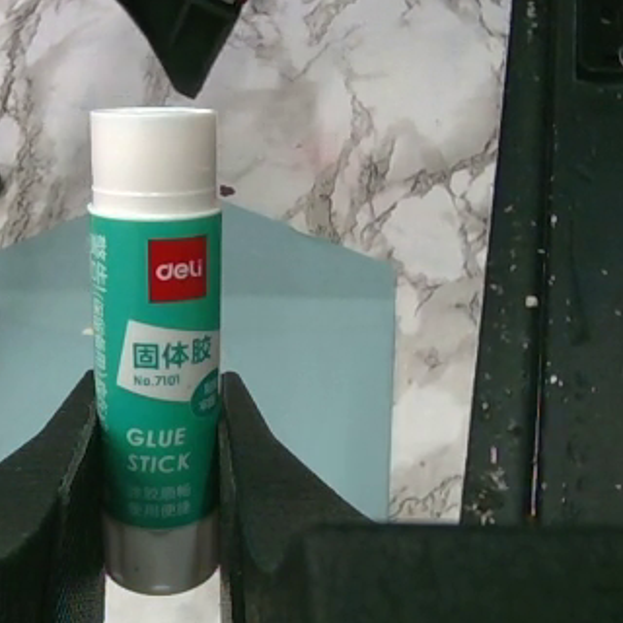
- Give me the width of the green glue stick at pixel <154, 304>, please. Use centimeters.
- 1.8 centimeters
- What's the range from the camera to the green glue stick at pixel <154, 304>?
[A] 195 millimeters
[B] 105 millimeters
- [B]
